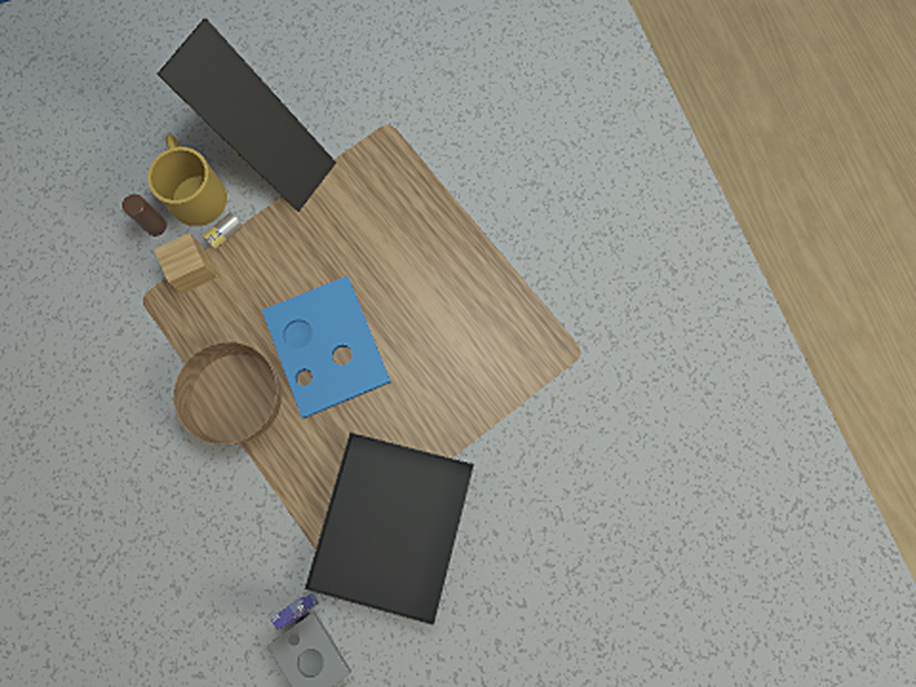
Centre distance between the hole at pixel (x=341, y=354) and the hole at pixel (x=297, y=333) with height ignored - 2.6 inches
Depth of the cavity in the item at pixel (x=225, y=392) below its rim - 1.7 inches
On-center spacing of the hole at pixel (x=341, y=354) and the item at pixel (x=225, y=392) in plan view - 5.9 inches
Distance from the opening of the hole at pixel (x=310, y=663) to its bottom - 0.5 inches
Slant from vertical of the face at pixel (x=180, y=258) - 90 deg
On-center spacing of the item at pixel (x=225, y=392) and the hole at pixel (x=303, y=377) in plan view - 3.7 inches
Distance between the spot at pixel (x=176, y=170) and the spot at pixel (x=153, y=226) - 3.3 inches
